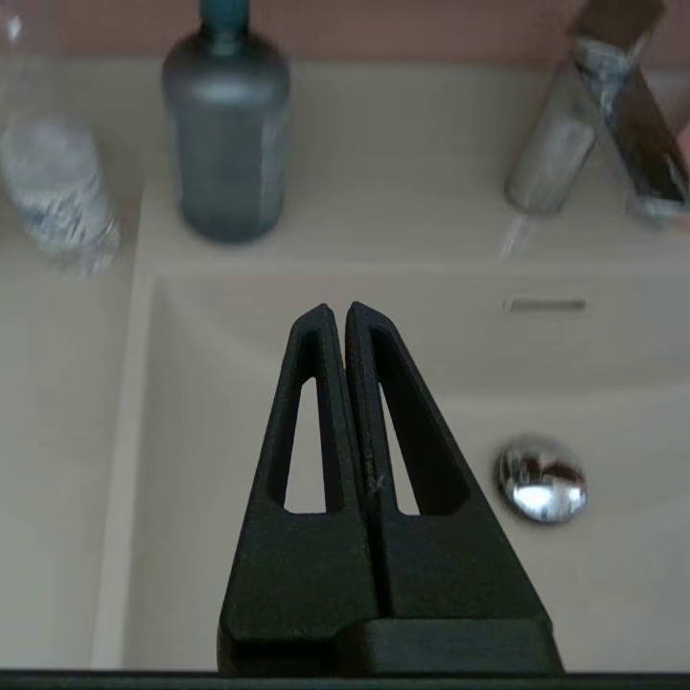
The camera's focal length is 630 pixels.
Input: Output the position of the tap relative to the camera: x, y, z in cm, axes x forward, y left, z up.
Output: (38.3, -19.7, 15.4)
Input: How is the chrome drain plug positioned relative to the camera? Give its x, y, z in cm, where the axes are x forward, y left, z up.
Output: (47.9, -19.8, -9.6)
